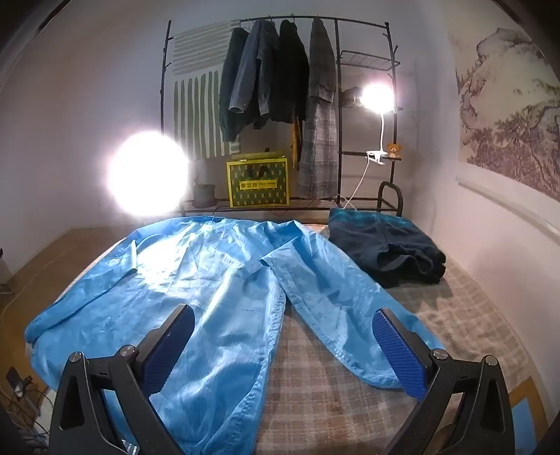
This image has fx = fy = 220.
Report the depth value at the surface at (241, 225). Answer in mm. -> Estimated at 684 mm.
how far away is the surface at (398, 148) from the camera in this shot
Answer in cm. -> I'd estimate 104.5 cm.
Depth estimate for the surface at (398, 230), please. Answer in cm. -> Somewhere near 54.9 cm.
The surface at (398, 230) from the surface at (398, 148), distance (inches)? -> It's about 31.3 in.
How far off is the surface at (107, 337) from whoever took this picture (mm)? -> 281 mm from the camera.
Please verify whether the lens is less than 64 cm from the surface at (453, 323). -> Yes.
